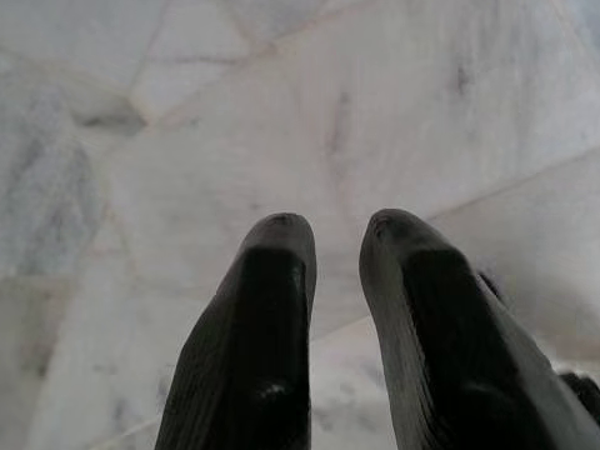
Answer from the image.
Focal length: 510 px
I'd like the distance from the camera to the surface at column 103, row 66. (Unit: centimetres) ~79.5 centimeters
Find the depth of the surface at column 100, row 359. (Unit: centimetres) ~77.3 centimeters
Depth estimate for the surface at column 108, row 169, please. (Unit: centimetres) ~77.3 centimeters
